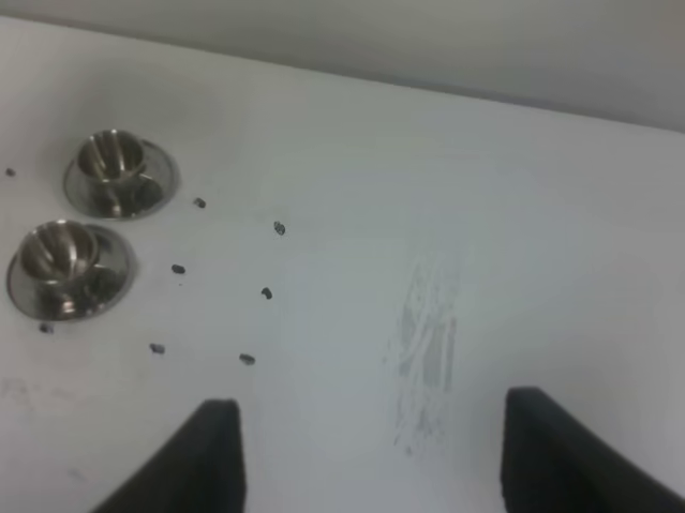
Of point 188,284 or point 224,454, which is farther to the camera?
point 188,284

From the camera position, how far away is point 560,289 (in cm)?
57.2

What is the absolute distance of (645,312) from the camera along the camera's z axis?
566 millimetres

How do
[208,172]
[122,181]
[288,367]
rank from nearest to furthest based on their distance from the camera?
[288,367] → [122,181] → [208,172]

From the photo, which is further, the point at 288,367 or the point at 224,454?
the point at 288,367

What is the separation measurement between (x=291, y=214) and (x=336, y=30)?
0.745 feet

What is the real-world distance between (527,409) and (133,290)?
0.476m

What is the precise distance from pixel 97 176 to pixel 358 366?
0.275 m

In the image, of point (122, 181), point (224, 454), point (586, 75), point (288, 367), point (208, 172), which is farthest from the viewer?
point (586, 75)

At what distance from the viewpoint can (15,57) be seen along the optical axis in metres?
0.668

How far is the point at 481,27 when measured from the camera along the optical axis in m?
0.659

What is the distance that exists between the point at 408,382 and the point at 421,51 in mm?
369

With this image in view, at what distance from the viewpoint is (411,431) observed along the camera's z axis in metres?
0.490

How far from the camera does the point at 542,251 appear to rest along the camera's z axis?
1.945ft

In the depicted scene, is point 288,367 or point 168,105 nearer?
point 288,367

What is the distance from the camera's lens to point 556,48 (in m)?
0.666

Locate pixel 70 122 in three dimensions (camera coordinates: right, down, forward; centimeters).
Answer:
(-25.9, -12.8, 62.8)

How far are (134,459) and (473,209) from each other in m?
0.360

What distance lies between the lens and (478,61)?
696mm

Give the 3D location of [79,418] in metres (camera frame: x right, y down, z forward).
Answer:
(-0.189, 0.117, 0.476)

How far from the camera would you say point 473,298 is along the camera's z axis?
0.559m

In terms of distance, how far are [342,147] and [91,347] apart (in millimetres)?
295

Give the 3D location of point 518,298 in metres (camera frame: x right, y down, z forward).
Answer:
(0.151, 0.036, 0.563)
